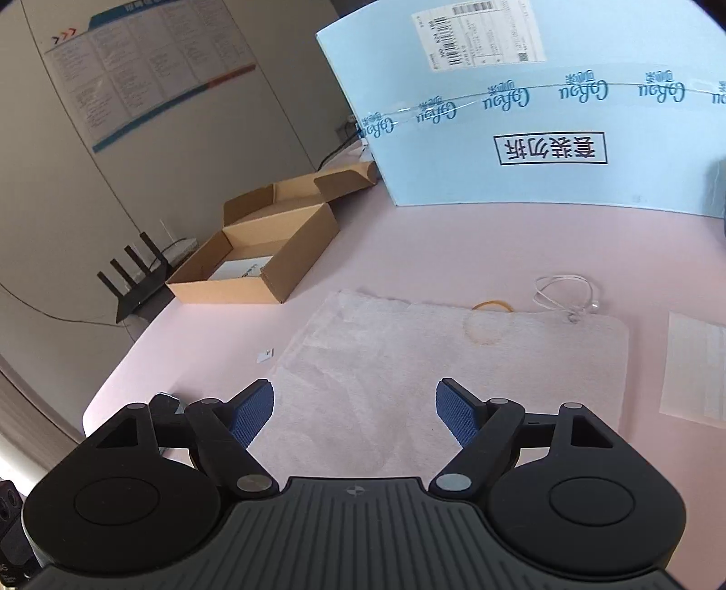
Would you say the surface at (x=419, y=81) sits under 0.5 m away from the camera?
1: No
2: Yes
2

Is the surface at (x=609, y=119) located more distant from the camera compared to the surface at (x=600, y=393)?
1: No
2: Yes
2

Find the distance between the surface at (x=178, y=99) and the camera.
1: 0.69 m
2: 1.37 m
2

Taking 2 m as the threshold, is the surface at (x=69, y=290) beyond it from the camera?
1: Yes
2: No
2

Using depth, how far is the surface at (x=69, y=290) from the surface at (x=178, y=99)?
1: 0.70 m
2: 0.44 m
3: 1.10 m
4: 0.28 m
3

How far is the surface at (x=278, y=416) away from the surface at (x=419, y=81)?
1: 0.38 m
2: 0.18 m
1

